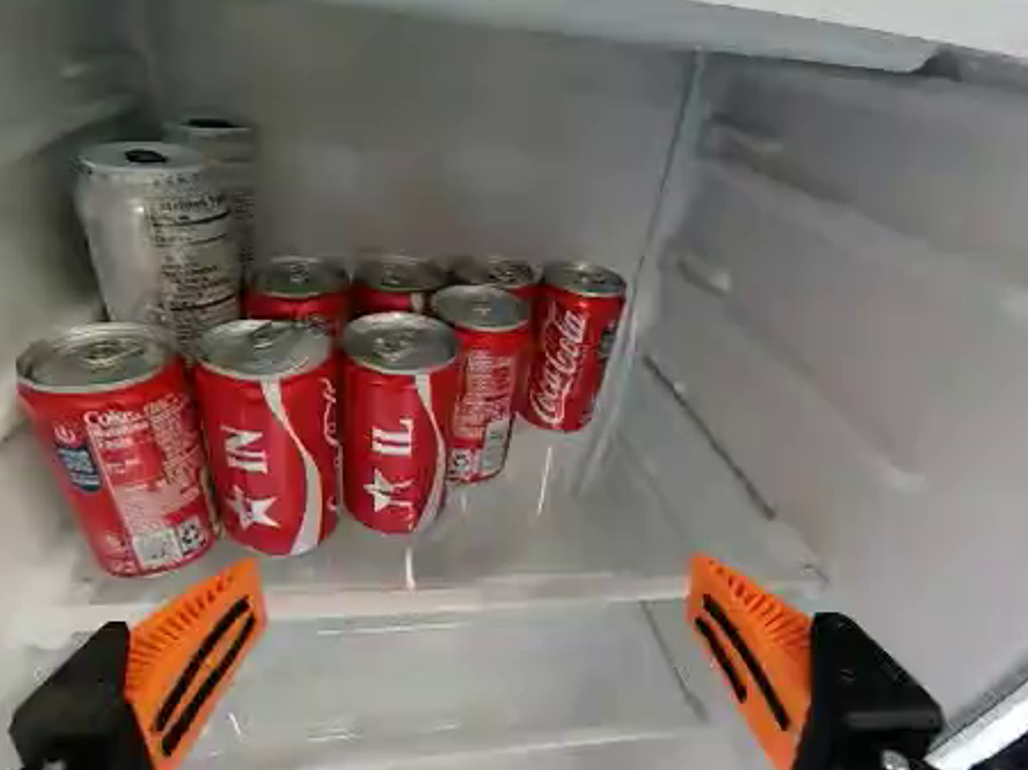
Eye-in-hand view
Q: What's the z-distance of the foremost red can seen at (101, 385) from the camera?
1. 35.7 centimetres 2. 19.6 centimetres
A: 2. 19.6 centimetres
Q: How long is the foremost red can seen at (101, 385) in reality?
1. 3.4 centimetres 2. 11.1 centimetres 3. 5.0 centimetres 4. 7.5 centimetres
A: 2. 11.1 centimetres
